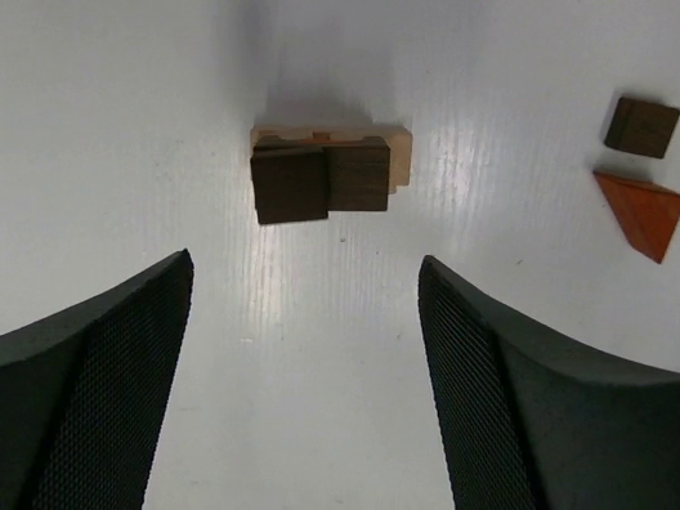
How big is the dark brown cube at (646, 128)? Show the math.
Actual size ≈ 3.2 cm
Edges: (613, 119), (672, 136)
Size in pixels = √((672 − 613)² + (136 − 119)²) = 61 px
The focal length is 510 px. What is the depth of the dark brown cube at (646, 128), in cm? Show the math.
Distance from the camera = focal length × actual size ÷ size in pixels = 510 × 3.2 ÷ 61 = 26.8 cm
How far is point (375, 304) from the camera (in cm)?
32.3
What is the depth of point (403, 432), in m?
0.35
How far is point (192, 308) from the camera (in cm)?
32.1
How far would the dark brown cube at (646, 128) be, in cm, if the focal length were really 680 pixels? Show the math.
Distance from the camera = focal length × actual size ÷ size in pixels = 680 × 3.2 ÷ 61 = 35.7 cm
